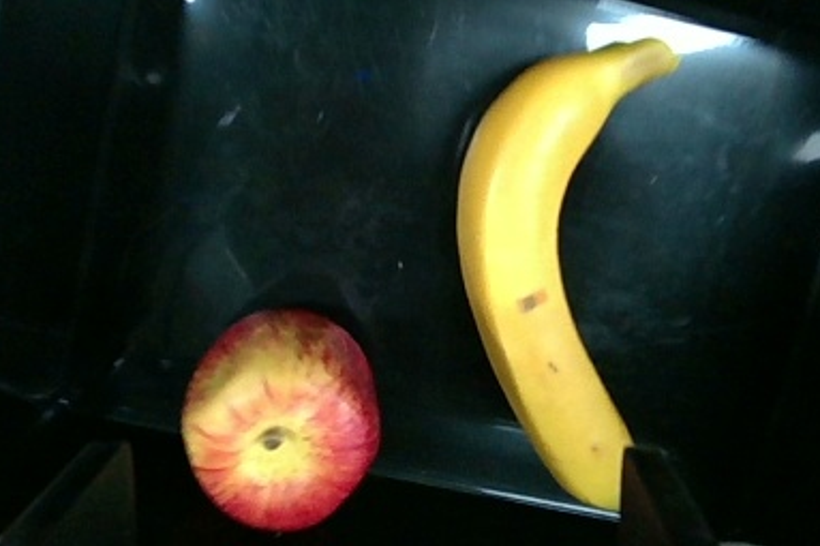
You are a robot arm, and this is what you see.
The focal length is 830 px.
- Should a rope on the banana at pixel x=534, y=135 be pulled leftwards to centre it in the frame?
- Yes
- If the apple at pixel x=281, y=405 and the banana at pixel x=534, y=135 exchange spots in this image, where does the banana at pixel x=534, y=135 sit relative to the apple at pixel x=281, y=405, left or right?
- Left
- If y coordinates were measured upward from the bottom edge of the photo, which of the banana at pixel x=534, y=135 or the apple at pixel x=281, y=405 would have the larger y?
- The banana
